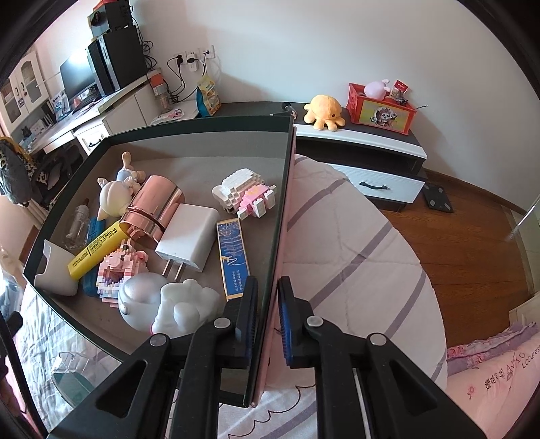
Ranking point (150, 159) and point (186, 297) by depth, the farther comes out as point (150, 159).
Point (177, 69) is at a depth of 855 mm.
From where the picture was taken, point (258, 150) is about 225 mm away.
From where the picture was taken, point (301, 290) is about 149 mm away.
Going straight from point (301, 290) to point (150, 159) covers 261 mm.
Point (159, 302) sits 110 mm from the camera.
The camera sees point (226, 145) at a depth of 225 mm.
